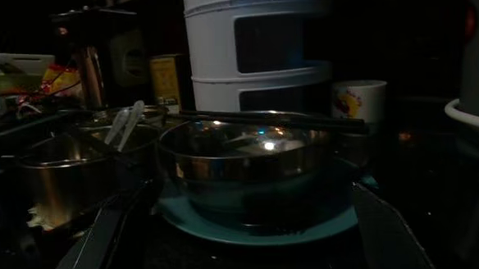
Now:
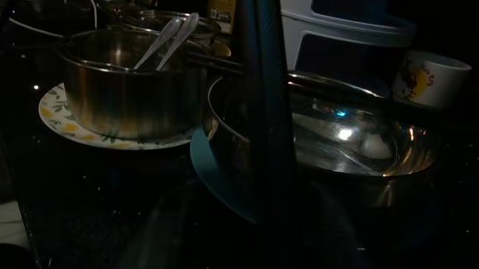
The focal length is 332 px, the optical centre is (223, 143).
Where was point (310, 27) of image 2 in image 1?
[242, 86]
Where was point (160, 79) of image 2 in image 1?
[118, 159]
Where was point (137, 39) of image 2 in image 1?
[93, 137]
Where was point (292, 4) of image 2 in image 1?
[221, 72]
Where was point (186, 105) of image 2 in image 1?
[148, 178]
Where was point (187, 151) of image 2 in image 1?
[159, 219]
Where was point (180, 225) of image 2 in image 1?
on the gripper
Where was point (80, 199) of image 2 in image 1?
out of view
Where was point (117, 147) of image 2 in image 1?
hidden
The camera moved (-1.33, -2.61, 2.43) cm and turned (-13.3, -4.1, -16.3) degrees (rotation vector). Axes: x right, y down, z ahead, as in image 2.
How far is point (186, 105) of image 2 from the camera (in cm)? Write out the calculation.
Match in image 1: (148, 178)
Lens distortion: small
Corrected for the turn = (148, 178) rotated by (13.3, 4.1, 16.3) degrees = (176, 83)
Disparity in y = 83 - 105 = -22 px
Pixels from centre = 83 - 143 = -60 px
Depth = (focal length × move down - pixels from centre × move ahead) / disparity = (332 × (-2.61) - (-60) × 2.43) / (-22) = (-866.52 - (-145.8)) / (-22) = -720.72 / (-22) = 32.8 cm
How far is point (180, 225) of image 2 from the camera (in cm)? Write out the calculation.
Match in image 1: it moves with the camera, so can't triangulate
Depth ≈ 7.9 cm
